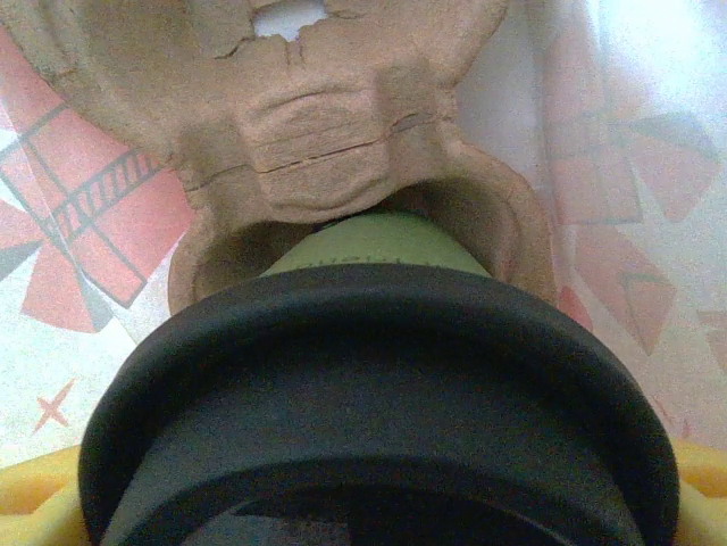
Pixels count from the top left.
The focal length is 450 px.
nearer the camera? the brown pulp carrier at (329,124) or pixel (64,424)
The brown pulp carrier at (329,124).

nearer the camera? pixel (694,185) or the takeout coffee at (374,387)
The takeout coffee at (374,387).

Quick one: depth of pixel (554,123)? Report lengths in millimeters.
152mm.

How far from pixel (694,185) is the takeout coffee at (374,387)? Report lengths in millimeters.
167mm.

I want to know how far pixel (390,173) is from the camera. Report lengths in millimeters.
112mm.

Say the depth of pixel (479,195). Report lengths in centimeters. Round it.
12cm.

